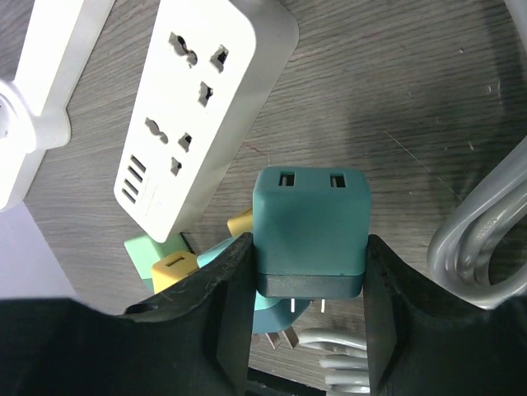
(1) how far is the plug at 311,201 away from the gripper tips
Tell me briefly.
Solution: The distance separating the plug at 311,201 from the fingertips is 3.6 cm.
